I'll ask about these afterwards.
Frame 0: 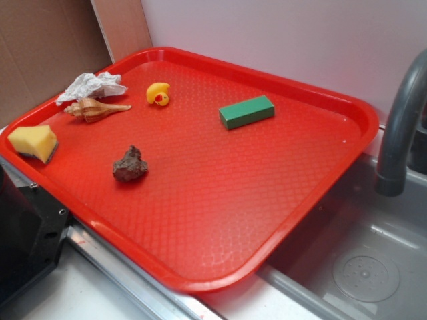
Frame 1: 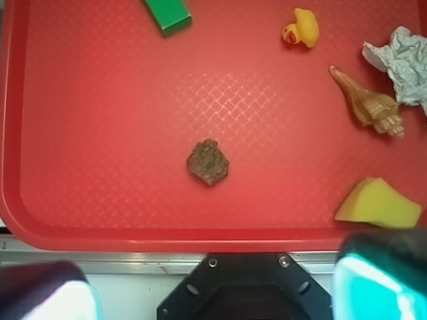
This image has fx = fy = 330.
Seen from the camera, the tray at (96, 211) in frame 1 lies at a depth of 29.0 centimeters.
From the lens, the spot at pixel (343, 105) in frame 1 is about 29.9 centimeters away.
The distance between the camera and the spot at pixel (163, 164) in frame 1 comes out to 29.4 centimeters.
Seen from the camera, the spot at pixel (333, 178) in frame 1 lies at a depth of 29.3 centimeters.
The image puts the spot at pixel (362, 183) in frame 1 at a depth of 28.1 centimeters.
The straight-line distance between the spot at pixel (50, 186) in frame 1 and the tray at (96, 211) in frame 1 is 4.9 centimeters.
